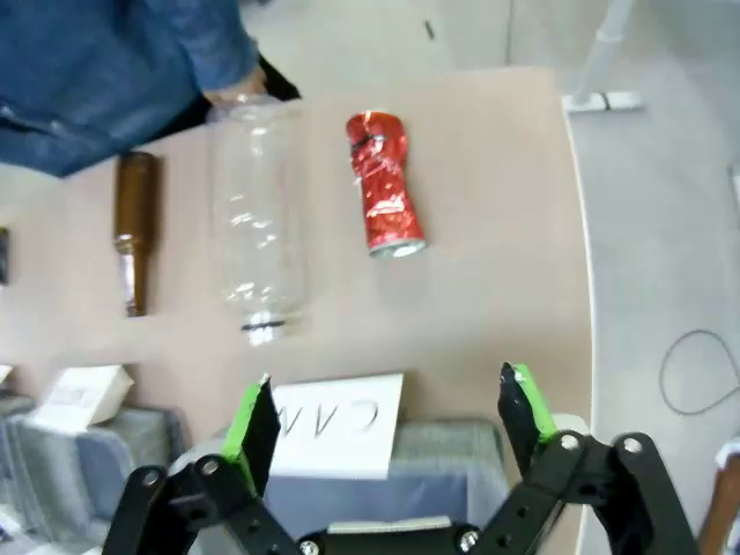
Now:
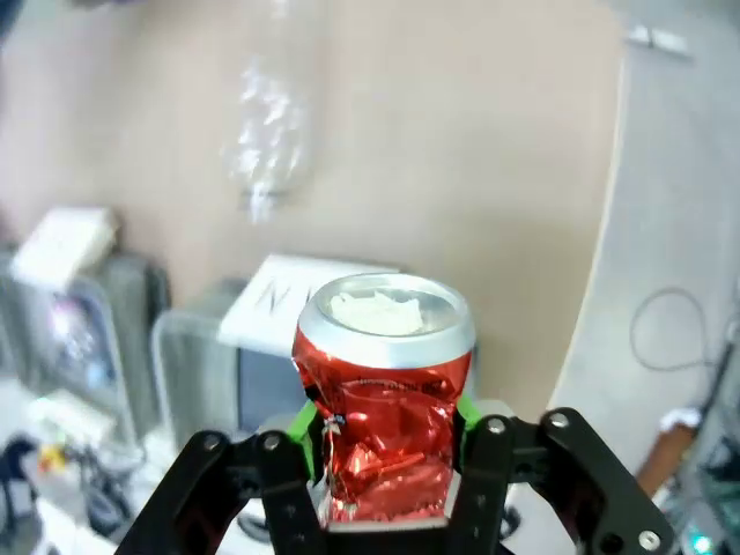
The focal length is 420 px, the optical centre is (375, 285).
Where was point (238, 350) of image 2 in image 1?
hidden
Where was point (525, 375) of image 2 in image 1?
hidden
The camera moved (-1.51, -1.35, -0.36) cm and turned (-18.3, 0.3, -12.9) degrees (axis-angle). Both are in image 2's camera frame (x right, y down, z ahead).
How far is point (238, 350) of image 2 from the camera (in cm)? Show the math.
Same point in image 1: hidden, so can't triangulate
Depth: about 44.4 cm
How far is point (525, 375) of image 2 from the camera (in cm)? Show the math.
Same point in image 1: hidden, so can't triangulate
Depth: about 37.2 cm
